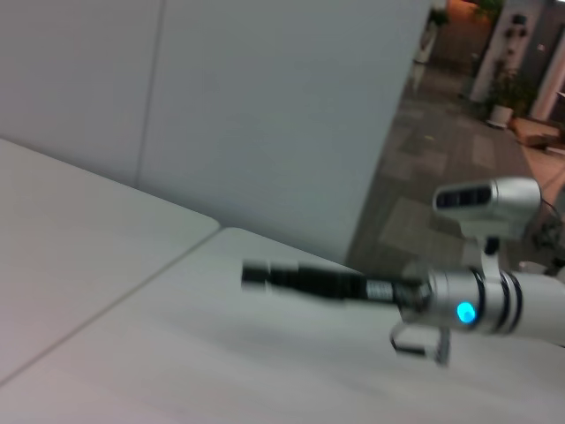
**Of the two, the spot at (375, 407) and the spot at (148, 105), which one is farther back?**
The spot at (148, 105)

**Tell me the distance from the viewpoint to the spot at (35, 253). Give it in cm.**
Approx. 66.6 centimeters

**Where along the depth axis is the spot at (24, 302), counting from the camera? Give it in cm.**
Approx. 57.5 centimeters

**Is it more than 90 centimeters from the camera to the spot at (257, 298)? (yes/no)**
No

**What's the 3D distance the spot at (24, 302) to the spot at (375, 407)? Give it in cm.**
Approx. 38.2 centimeters

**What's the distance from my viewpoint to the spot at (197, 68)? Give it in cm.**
Approx. 82.3 centimeters

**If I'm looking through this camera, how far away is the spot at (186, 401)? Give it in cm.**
Approx. 49.7 centimeters

